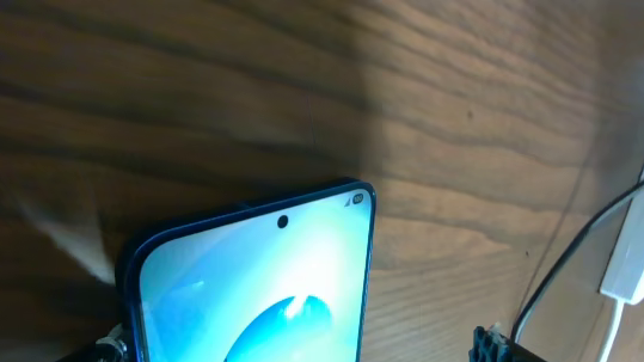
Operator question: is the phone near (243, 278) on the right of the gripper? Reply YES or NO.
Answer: NO
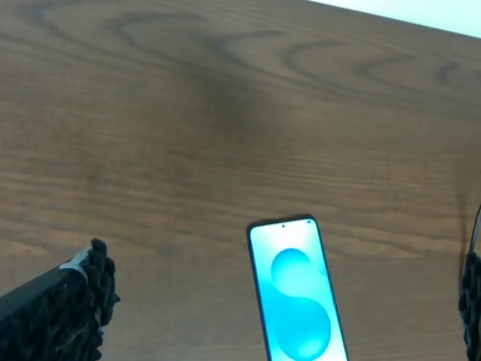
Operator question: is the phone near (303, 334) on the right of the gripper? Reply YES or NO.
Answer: YES
